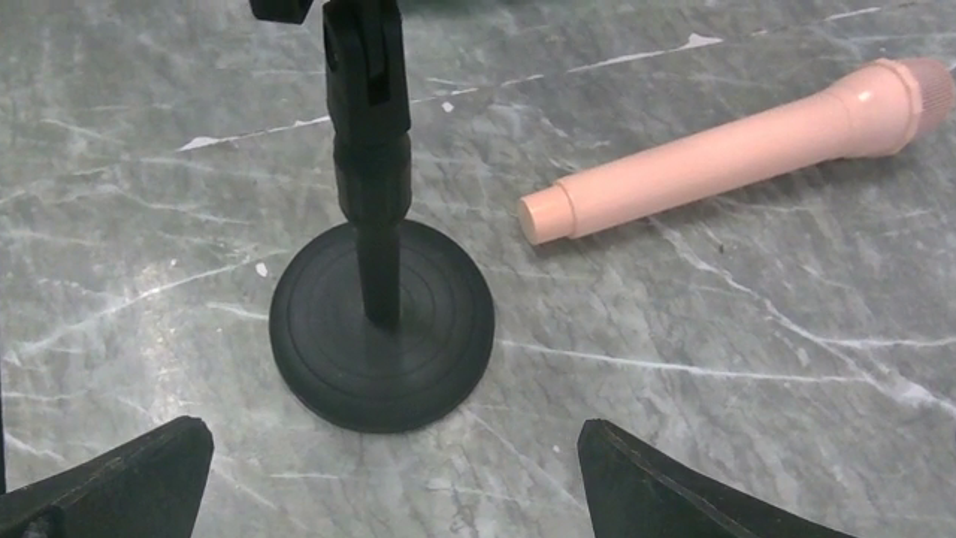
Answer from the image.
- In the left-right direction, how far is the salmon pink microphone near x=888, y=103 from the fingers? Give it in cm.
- Estimate: 24.5 cm to the right.
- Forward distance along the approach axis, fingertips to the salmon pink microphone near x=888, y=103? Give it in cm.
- 22.5 cm forward.
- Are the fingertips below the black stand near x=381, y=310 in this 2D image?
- Yes.
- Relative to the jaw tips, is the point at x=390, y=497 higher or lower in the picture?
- The point at x=390, y=497 is lower in the picture.
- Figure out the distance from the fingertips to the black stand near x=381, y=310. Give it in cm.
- 14.7 cm in a straight line.
